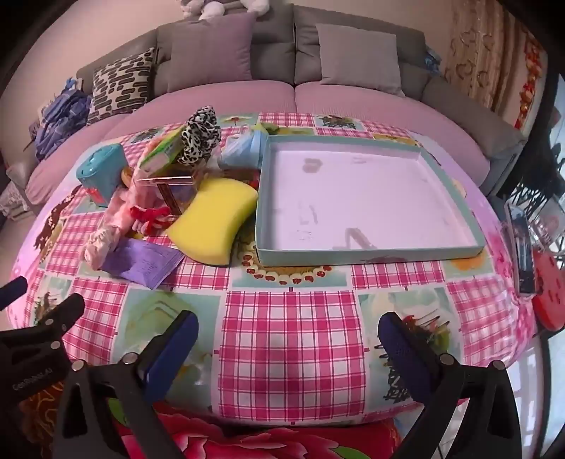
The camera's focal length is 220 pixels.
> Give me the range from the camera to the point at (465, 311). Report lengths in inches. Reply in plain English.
The range from the camera to the point at (465, 311) is 7.1 in.
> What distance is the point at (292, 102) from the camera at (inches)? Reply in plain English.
The range from the camera to the point at (292, 102) is 23.9 in.
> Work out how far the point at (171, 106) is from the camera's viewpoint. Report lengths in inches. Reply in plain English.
Seen from the camera, the point at (171, 106) lies at a depth of 23.7 in.
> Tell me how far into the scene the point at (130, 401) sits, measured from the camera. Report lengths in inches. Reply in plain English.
Along the camera's viewing axis, the point at (130, 401) is 1.6 in out.
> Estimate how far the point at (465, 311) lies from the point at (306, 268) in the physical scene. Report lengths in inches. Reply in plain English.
The actual distance between the point at (306, 268) and the point at (465, 311) is close to 7.8 in.
